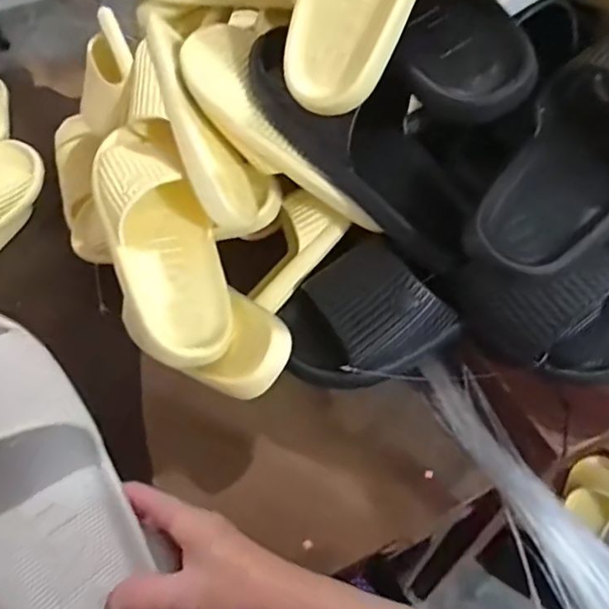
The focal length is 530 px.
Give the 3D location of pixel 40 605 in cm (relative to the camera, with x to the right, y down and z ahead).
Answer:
(-16.5, 18.4, 34.5)

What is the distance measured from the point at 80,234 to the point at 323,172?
1.045 ft

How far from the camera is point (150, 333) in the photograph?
44.3 cm

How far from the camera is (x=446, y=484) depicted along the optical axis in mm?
494

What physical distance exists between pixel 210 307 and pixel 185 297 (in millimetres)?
25

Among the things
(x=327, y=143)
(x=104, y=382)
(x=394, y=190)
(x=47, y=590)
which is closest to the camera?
(x=47, y=590)

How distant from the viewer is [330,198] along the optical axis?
471 millimetres

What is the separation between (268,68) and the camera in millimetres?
455

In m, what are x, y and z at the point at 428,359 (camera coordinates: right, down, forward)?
(0.115, 0.049, 0.516)

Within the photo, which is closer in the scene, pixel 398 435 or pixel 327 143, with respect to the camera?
pixel 327 143

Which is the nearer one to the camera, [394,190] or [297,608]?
[297,608]

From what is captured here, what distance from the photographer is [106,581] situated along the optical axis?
0.365 meters

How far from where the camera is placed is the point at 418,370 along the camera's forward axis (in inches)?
20.11

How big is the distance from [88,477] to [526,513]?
35.5cm

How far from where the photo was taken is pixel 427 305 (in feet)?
1.532

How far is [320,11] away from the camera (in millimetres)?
391

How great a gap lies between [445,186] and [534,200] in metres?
0.088

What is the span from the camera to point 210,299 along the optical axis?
0.490 meters

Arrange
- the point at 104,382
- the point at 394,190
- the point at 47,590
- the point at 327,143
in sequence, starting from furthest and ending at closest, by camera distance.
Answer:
the point at 104,382
the point at 394,190
the point at 327,143
the point at 47,590

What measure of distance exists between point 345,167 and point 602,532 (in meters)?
1.105

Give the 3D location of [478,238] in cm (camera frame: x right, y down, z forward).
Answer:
(12.6, -5.0, 39.4)

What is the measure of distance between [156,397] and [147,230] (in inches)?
6.89

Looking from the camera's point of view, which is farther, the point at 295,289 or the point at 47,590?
the point at 295,289
